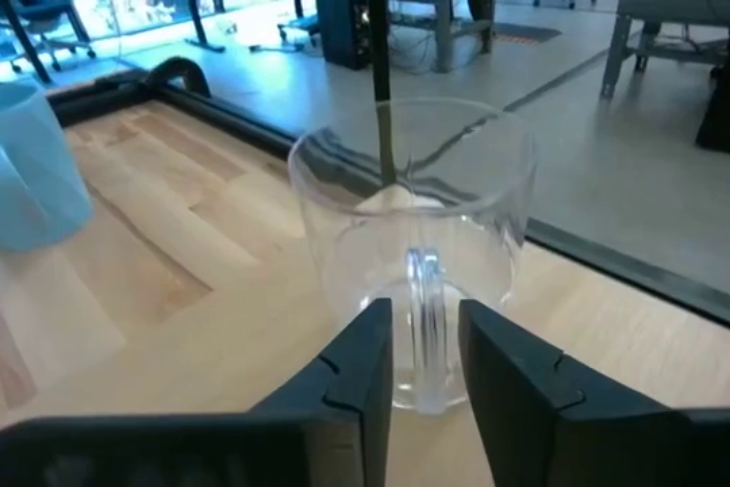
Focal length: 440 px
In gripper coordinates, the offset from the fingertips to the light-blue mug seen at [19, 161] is 26 centimetres left, 0 centimetres up and 19 centimetres forward.
